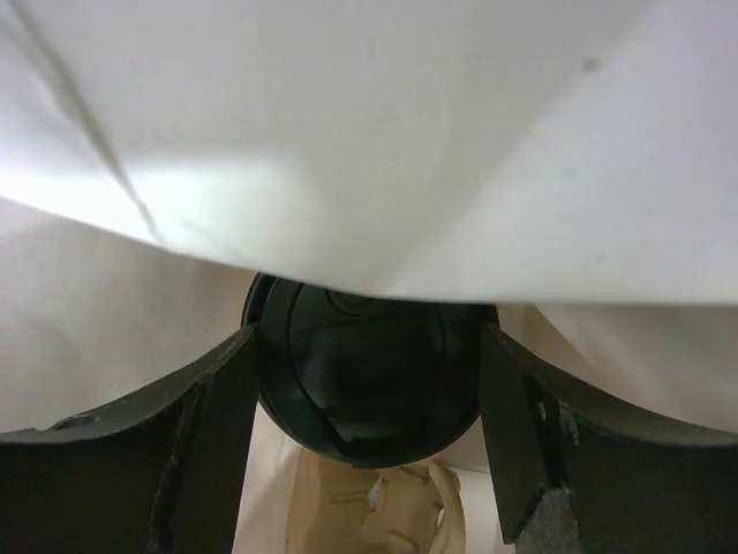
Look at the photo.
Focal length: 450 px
What depth does the camera see the spot at column 559, row 322 at?
a. 9.4 inches
b. 3.3 inches
c. 5.5 inches
a
Along the viewing direction, how far away is the spot at column 386, row 414?
a. 5.3 inches
b. 1.5 inches
c. 2.3 inches
d. 3.5 inches
a
between the spot at column 177, row 513 and the spot at column 444, row 388 which is further from camera
a. the spot at column 444, row 388
b. the spot at column 177, row 513
a
Need depth of the spot at column 334, row 431 from the camera.
a. 5.3 inches
b. 2.9 inches
a
How far into the scene is the spot at column 432, row 309, counting from the camera?
a. 10.8 inches
b. 1.2 inches
c. 5.2 inches
d. 2.5 inches
c
At what distance from the camera does the spot at column 211, row 501 appear?
a. 3.9 inches
b. 7.2 inches
a
